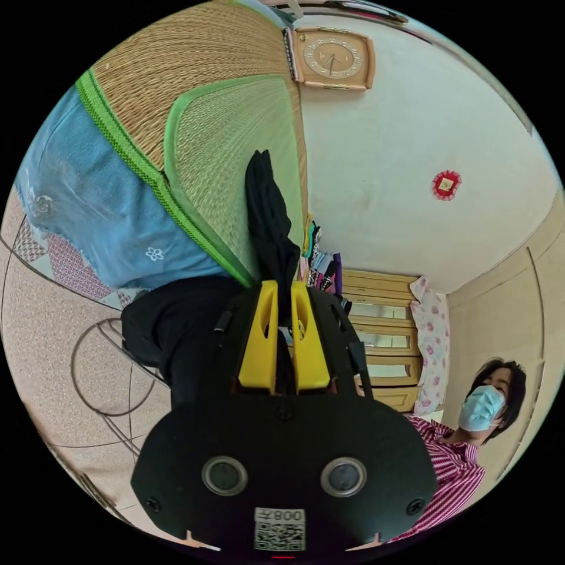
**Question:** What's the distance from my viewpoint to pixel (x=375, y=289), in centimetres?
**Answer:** 202.2 centimetres from the camera.

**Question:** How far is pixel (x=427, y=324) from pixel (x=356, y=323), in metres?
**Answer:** approx 1.022 metres

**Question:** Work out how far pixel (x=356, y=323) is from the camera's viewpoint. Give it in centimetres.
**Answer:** Somewhere near 196.3 centimetres.

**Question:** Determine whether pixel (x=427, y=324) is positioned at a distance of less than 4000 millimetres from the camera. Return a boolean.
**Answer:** true

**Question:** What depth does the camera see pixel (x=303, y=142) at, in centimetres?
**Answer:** I'd estimate 81.0 centimetres.

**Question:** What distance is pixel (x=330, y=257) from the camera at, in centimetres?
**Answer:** 172.8 centimetres from the camera.

